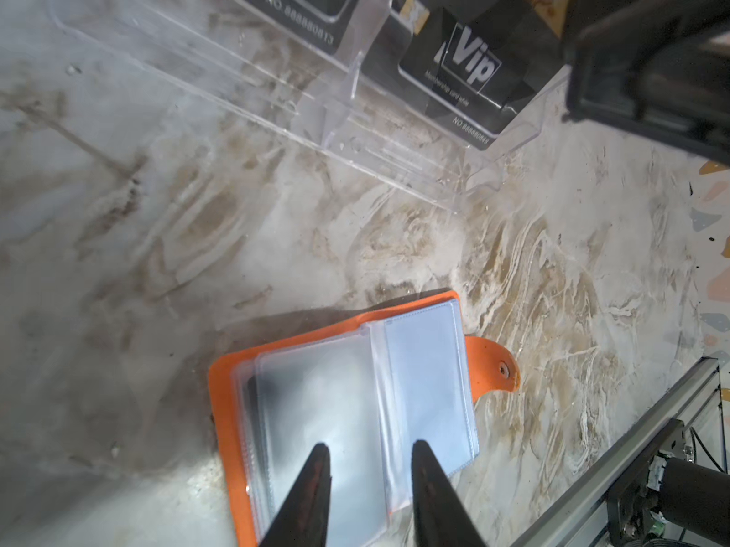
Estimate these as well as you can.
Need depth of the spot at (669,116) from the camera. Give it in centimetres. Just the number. 6.7
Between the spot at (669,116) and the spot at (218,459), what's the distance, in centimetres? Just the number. 17.5
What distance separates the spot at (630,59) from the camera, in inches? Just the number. 2.5
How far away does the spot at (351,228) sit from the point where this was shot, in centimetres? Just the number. 16.4
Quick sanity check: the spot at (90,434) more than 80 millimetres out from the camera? yes
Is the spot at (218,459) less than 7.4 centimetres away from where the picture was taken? no
